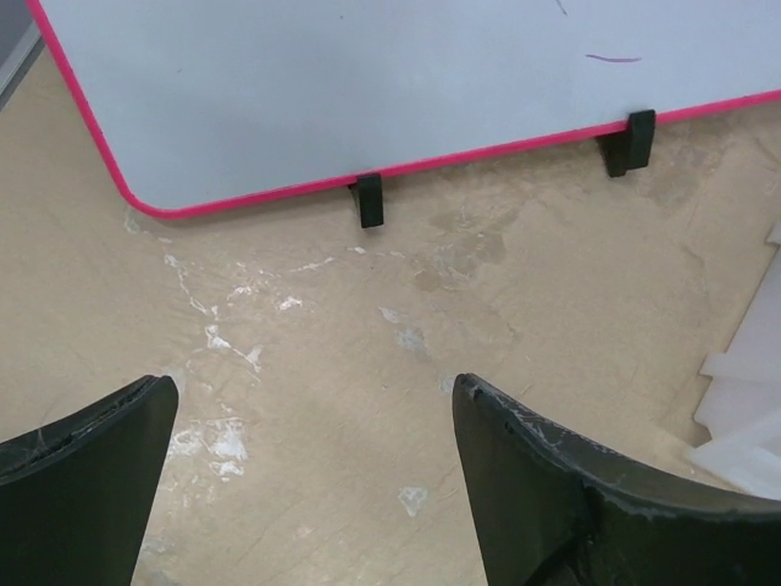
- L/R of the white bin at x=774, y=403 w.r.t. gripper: Right
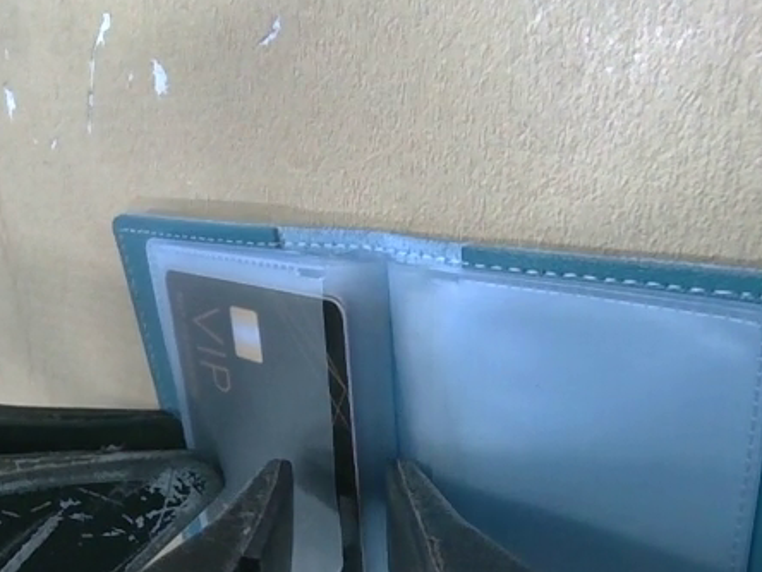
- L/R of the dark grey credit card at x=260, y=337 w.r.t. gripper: Left
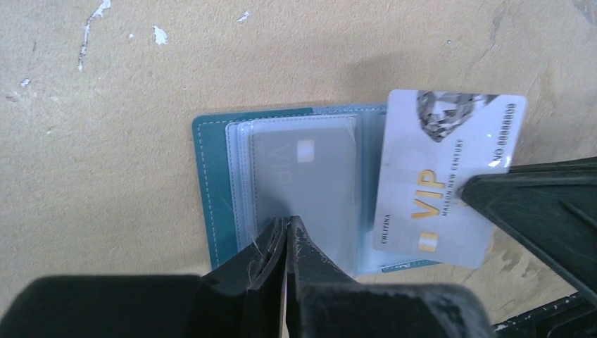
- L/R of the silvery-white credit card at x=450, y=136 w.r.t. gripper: Right
